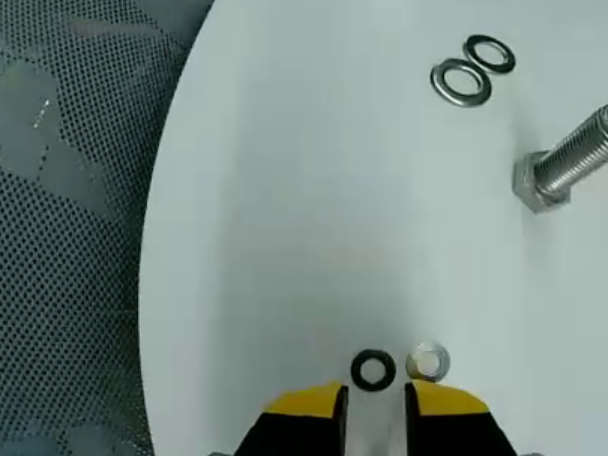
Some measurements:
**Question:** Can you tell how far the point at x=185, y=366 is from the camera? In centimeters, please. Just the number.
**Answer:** 13.9

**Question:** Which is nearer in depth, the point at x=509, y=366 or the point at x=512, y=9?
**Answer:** point at x=509, y=366

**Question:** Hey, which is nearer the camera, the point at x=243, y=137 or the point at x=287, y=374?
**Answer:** point at x=287, y=374

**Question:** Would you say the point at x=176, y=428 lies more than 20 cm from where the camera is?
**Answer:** No

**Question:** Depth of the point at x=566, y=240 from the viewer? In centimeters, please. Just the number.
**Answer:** 12.5

